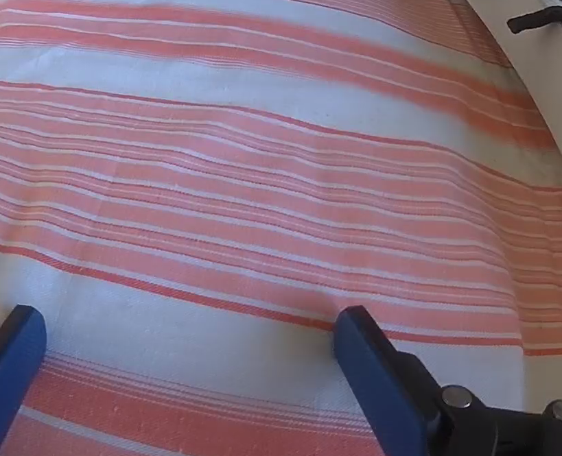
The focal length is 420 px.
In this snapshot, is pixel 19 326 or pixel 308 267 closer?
pixel 19 326

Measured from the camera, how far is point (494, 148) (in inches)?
7.13

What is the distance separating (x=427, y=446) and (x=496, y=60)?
252 millimetres

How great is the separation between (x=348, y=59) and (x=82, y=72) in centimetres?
12.9

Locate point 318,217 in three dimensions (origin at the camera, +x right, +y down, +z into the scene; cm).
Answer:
(1.2, -0.3, 14.1)

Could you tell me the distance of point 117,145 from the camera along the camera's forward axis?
14.4 cm

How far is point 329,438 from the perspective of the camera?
0.104 m

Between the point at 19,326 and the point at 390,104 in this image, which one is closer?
the point at 19,326

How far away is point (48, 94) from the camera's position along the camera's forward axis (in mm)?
153

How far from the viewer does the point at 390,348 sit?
0.096 meters

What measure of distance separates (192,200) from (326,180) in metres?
0.049

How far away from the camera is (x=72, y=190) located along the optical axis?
13.0 centimetres

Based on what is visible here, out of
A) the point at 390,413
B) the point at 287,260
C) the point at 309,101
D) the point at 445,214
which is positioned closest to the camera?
the point at 390,413

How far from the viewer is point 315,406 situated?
0.354 feet

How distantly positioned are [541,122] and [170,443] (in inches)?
9.37

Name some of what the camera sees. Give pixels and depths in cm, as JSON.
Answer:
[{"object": "striped cloth", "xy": [230, 76], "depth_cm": 17.5}]

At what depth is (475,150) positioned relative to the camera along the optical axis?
0.177 meters

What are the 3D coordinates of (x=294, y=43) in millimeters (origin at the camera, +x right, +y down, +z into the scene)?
(9, -92, 198)
